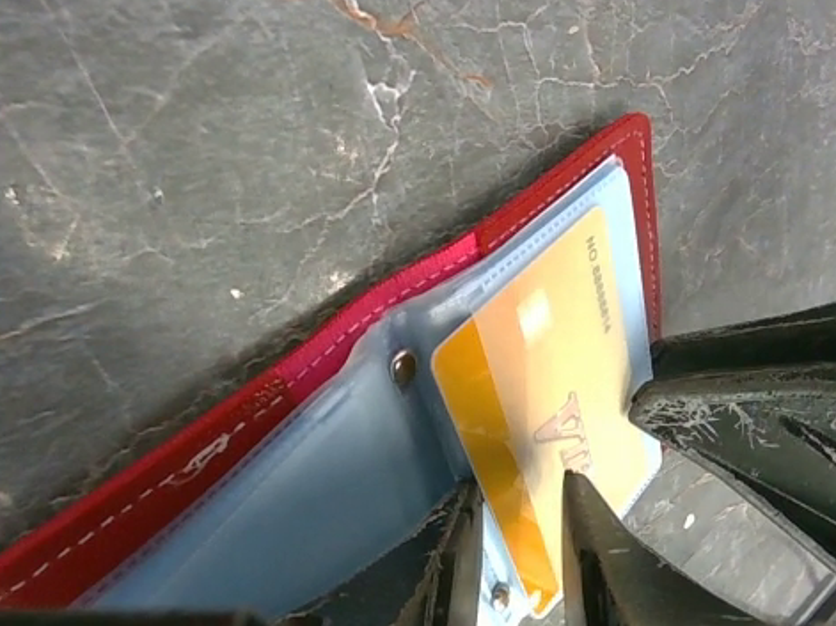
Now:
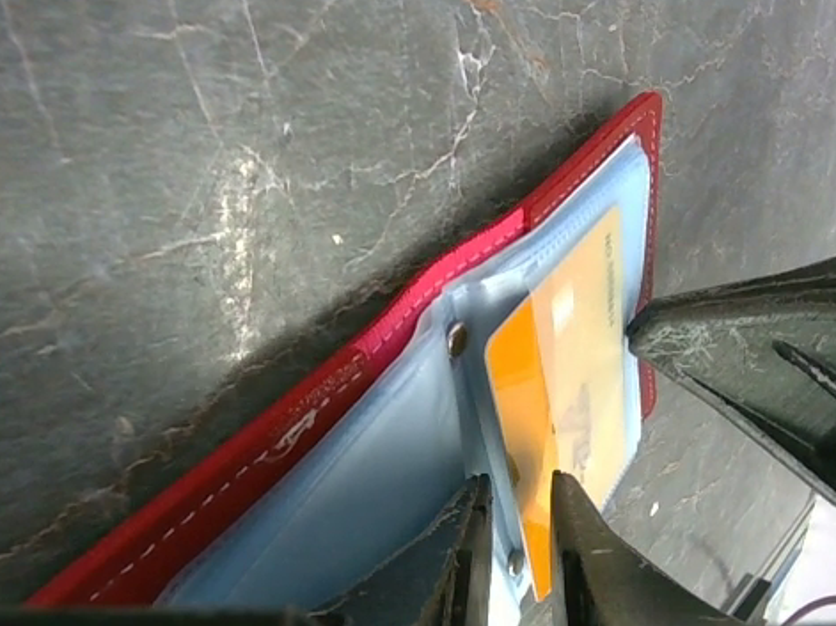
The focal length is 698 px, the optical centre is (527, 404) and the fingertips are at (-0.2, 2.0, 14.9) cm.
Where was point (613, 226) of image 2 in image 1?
[595, 229]
